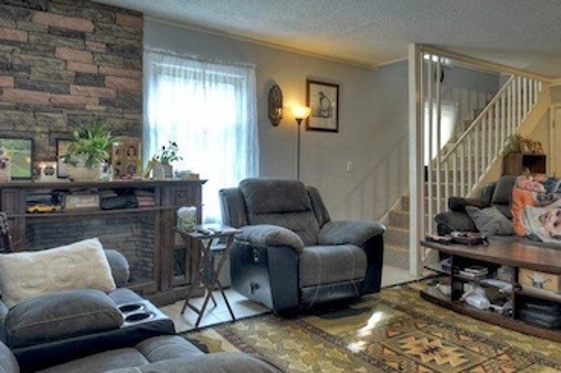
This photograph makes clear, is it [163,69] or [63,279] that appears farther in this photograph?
[163,69]

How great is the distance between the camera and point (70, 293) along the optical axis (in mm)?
1818

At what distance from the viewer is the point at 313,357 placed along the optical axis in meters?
2.70

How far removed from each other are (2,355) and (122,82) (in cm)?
285

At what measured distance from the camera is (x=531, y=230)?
3987 millimetres

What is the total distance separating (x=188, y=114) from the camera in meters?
4.24

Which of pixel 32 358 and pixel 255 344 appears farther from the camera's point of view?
pixel 255 344

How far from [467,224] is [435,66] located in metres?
1.90

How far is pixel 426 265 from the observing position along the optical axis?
460 centimetres

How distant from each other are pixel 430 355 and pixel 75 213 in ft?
8.62

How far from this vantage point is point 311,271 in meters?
3.33

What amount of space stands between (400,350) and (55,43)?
3360 mm

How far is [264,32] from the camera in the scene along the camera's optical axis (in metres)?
4.36

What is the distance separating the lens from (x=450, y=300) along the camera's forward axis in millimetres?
3469

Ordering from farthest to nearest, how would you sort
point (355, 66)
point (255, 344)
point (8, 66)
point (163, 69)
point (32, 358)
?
point (355, 66)
point (163, 69)
point (8, 66)
point (255, 344)
point (32, 358)

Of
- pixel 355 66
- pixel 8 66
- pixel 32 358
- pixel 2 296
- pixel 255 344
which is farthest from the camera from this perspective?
pixel 355 66

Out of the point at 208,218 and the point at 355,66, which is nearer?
the point at 208,218

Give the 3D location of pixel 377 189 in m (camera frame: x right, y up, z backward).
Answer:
(1.27, -0.03, -5.76)

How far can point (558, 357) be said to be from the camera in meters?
2.55

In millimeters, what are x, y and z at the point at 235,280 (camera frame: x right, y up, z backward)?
(-363, -795, -3933)

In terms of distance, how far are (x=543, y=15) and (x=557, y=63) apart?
1900mm

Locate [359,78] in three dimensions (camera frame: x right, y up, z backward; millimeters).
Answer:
(993, 1354, -5494)

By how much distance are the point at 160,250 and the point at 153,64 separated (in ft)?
5.31
